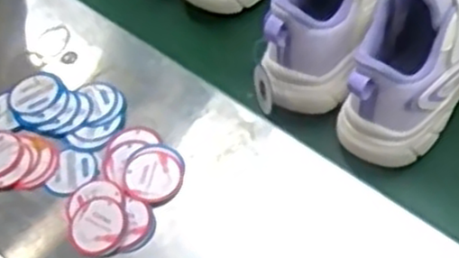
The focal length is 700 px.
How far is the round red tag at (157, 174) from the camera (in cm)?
59.6
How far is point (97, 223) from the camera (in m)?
0.574
